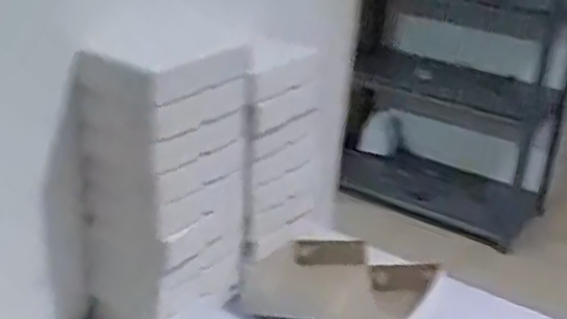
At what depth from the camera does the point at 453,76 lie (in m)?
2.122

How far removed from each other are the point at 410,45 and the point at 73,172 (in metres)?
1.516

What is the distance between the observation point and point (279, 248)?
1.047 m

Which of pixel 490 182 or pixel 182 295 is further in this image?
pixel 490 182

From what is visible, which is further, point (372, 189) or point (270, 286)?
point (372, 189)

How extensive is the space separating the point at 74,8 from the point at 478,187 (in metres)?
1.981

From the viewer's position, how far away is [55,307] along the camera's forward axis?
923mm

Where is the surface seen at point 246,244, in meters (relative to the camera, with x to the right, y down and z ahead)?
(-0.051, 0.117, 1.002)

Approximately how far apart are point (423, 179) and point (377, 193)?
0.751ft

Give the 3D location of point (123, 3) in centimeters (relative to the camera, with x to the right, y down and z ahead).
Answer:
(-23.2, -22.6, 105.9)

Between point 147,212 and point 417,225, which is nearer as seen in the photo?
point 147,212

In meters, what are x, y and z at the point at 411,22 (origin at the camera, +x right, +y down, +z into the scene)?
(0.363, -0.390, 2.059)

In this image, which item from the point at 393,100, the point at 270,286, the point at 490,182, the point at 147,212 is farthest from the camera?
the point at 490,182

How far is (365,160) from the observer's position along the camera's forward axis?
2.681m

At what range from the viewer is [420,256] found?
2763 mm

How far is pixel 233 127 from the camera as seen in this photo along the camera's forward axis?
865 mm

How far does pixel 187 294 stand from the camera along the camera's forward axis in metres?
0.929

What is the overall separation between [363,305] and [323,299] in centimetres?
5.7

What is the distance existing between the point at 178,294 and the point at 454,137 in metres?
1.776

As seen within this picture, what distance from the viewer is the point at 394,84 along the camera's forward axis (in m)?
2.331

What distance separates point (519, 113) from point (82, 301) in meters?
1.673

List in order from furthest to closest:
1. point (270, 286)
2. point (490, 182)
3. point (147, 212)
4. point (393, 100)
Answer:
point (490, 182) > point (393, 100) > point (270, 286) > point (147, 212)

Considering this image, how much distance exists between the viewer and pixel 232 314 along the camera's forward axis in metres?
0.970
